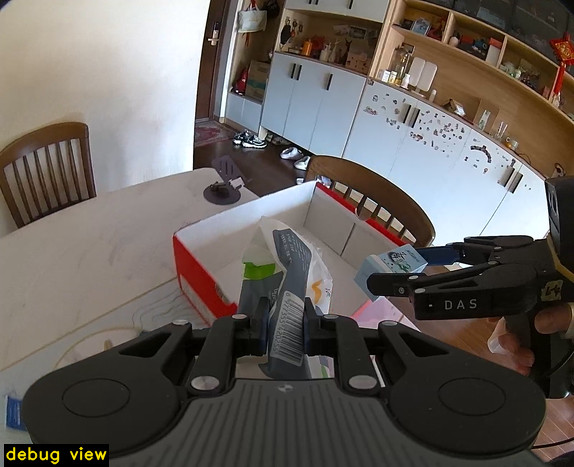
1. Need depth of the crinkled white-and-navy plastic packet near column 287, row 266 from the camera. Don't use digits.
thirteen centimetres
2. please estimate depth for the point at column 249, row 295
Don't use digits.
thirteen centimetres
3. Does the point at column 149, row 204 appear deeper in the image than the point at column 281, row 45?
no
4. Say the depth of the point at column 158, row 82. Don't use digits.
ninety-six centimetres
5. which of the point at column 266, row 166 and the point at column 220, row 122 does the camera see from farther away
the point at column 220, row 122
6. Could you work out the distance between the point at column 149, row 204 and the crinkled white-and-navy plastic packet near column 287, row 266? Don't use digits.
forty-seven centimetres
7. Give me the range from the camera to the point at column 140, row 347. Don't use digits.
seven centimetres
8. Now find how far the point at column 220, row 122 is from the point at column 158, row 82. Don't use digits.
two hundred fifteen centimetres
